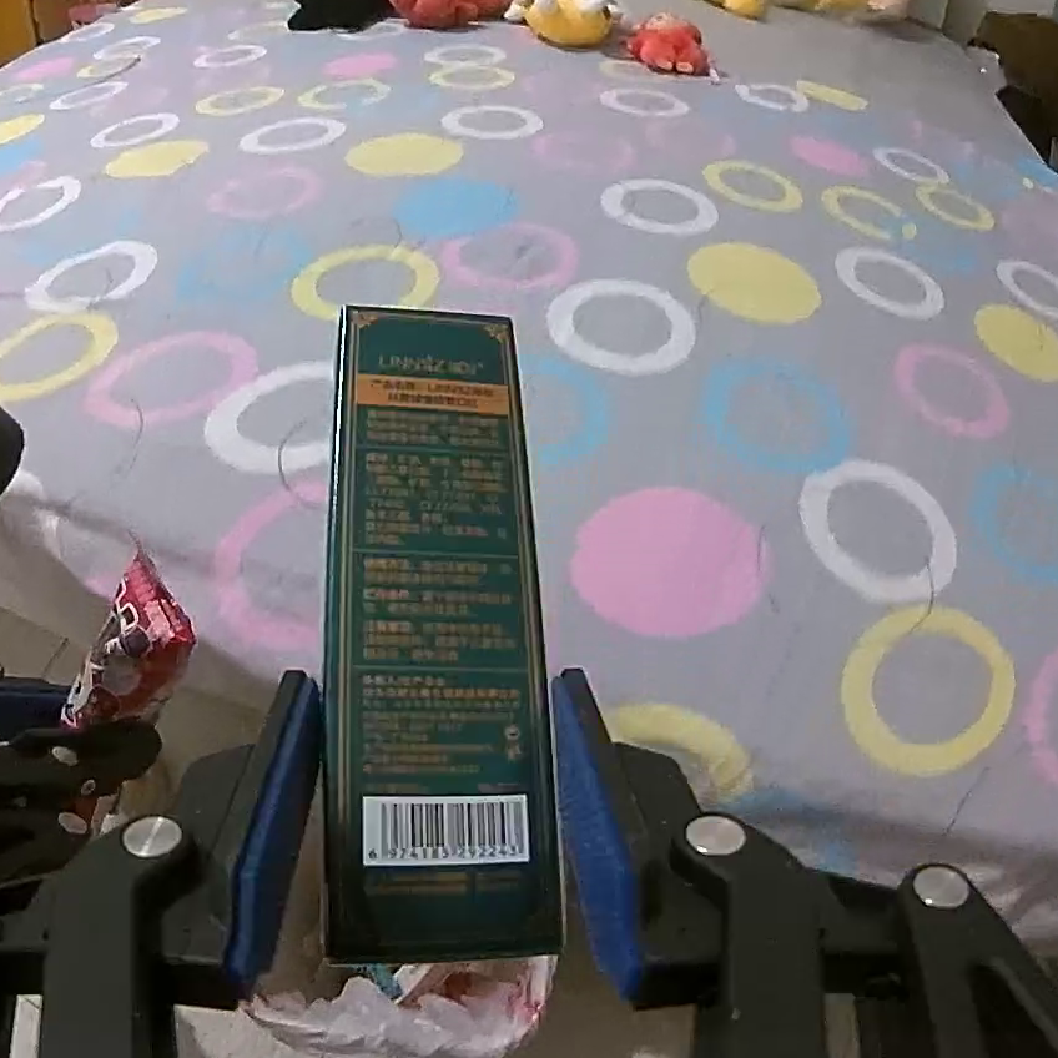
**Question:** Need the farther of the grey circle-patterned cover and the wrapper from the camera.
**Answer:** the grey circle-patterned cover

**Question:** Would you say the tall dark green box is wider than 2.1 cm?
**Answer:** yes

